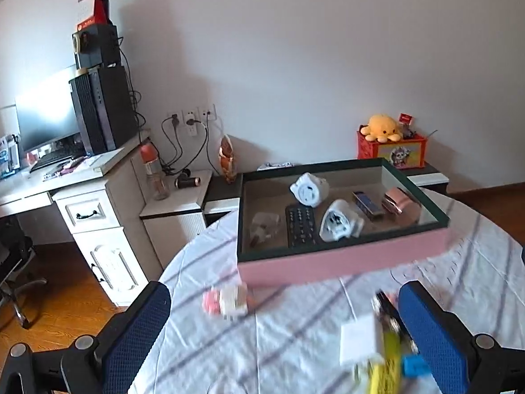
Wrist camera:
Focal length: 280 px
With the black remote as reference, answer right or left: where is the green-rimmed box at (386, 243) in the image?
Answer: Right
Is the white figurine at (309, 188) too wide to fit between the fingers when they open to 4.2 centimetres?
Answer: Yes
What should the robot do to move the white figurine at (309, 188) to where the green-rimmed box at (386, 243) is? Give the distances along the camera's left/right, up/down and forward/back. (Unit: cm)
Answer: Right 8.2 centimetres, down 7.2 centimetres, back 12.6 centimetres
